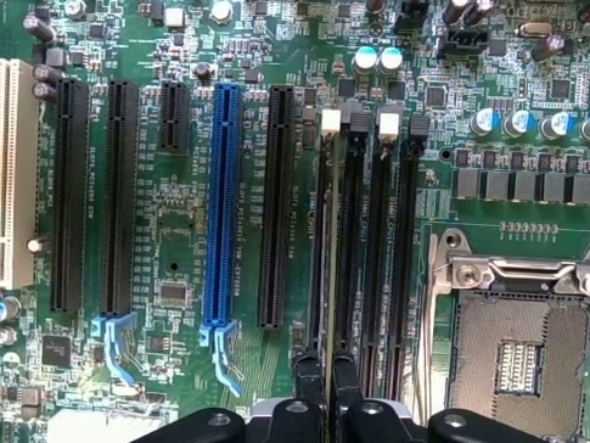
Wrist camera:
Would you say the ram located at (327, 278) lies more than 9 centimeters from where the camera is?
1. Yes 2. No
1

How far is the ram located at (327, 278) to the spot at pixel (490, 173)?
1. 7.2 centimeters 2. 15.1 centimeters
1

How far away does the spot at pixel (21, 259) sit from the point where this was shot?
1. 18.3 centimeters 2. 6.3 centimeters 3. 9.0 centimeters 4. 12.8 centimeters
1

